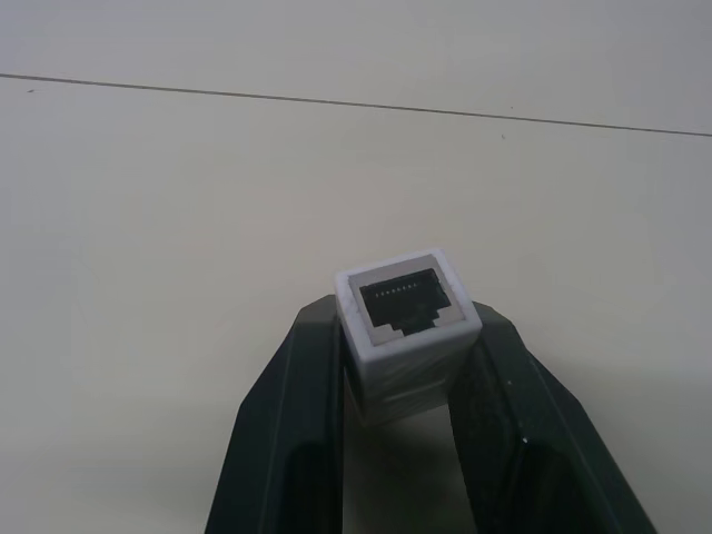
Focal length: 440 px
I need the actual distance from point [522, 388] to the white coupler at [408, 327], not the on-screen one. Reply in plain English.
approx 19 mm
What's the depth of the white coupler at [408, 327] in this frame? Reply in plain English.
Somewhere near 71 mm.
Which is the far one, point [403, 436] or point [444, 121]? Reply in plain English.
It's point [444, 121].
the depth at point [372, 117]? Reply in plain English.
Approximately 161 mm.
